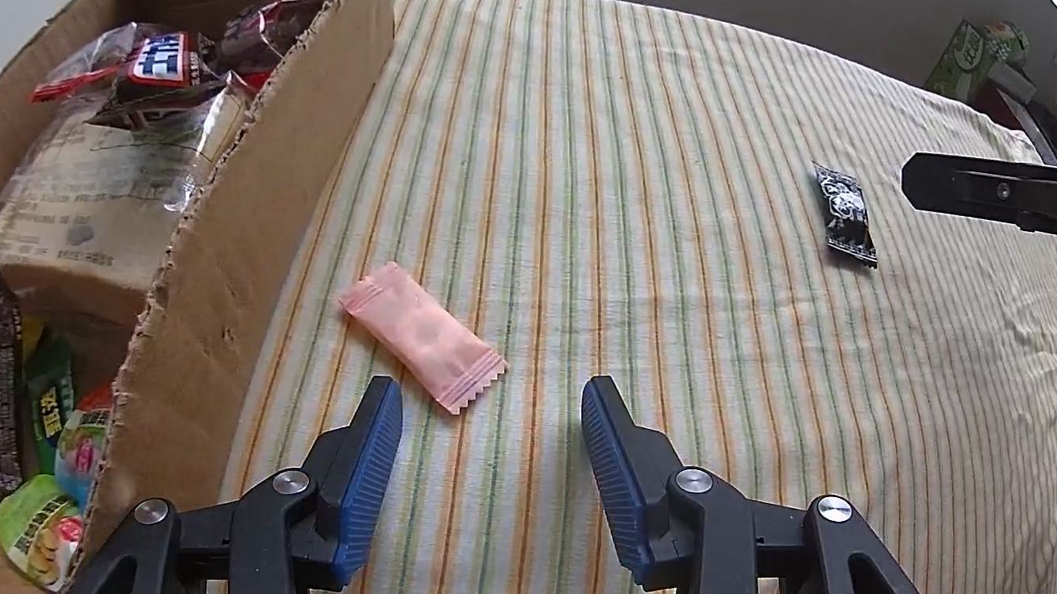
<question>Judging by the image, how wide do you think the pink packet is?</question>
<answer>0.7in</answer>
